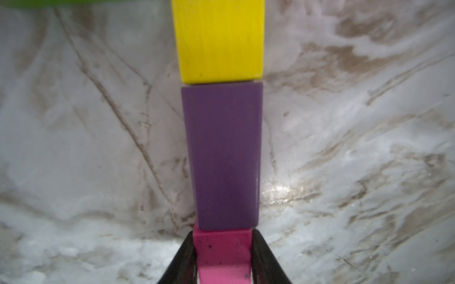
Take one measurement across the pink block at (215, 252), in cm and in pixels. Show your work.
Physical span ~ 2.7 cm
Endpoints: (196, 252), (250, 252)
Apparent span = 250 - 196 = 54 px
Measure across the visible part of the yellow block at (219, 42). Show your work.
Physical span ~ 2.8 cm
Endpoints: (176, 42), (264, 42)
Apparent span = 264 - 176 = 88 px
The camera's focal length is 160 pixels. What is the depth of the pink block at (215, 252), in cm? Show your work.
Distance = focal length * physical span / apparent span = 160 * 2.7 / 54 = 8.0 cm
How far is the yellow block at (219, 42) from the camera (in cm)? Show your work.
Distance = focal length * physical span / apparent span = 160 * 2.8 / 88 = 5.1 cm
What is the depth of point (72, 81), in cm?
6.6
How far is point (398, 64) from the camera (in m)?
0.07
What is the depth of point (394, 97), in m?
0.07
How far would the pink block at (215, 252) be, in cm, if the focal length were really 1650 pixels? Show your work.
Distance = focal length * physical span / apparent span = 1650 * 2.7 / 54 = 82.5 cm
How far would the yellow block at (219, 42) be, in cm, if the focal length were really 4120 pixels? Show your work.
Distance = focal length * physical span / apparent span = 4120 * 2.8 / 88 = 131.1 cm
